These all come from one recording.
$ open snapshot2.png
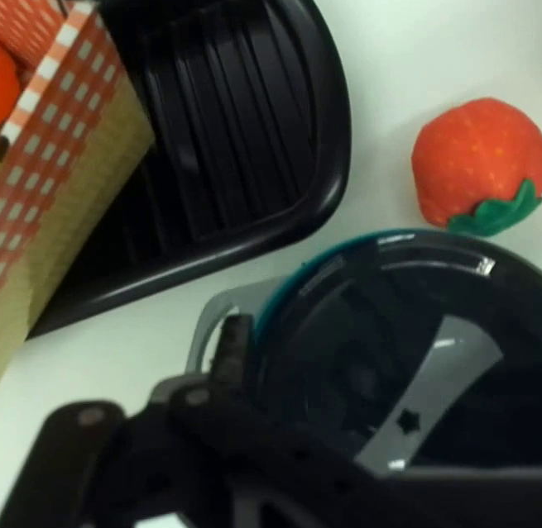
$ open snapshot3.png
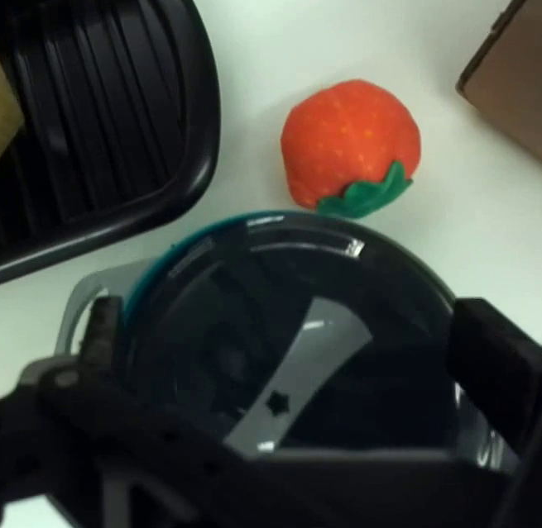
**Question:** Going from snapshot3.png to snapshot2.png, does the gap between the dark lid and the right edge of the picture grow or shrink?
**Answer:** shrink

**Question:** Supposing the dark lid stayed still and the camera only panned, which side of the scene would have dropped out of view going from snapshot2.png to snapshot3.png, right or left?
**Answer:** left

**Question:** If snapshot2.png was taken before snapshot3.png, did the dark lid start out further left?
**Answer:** no

